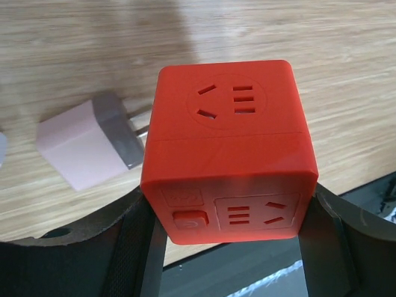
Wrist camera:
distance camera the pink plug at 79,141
The pink plug at 79,141 sits about 14.7 centimetres away.
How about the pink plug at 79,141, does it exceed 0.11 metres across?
No
